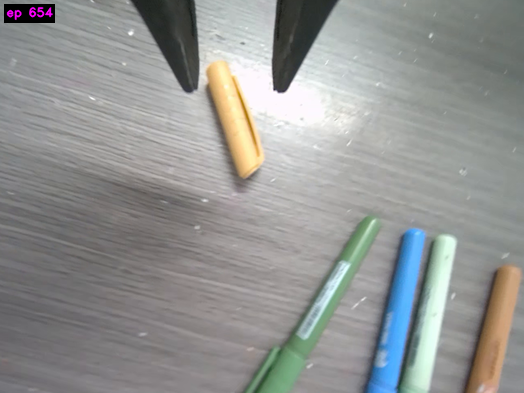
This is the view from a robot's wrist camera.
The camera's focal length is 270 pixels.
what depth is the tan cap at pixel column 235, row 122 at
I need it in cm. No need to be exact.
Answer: 14 centimetres
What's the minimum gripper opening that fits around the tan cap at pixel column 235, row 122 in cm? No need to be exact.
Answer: 2 centimetres
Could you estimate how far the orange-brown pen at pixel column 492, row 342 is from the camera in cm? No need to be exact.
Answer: 15 centimetres
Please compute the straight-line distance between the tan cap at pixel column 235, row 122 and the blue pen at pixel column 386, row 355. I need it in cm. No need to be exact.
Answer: 14 centimetres
